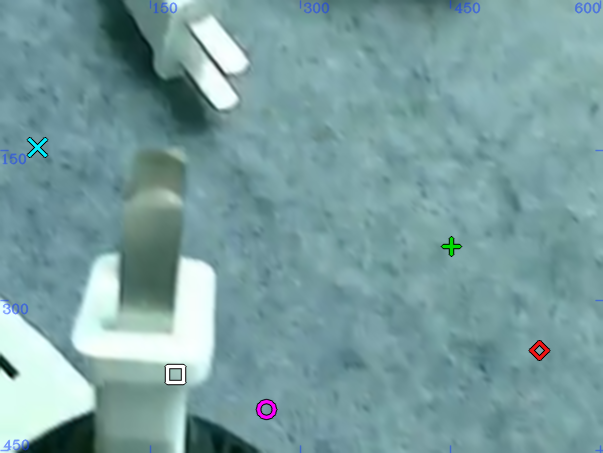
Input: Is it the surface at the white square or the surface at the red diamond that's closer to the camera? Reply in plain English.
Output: The surface at the white square sits closer.
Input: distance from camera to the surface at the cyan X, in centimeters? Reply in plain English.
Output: Estimated at 20.0 centimetres.
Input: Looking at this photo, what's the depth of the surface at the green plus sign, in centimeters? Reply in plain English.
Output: 21.0 centimetres, roughly.
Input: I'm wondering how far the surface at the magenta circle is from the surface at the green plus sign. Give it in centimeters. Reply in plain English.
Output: It's about 5.6 centimetres.
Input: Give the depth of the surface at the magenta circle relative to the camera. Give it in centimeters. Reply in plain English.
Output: The camera is 19.2 centimetres from the surface at the magenta circle.
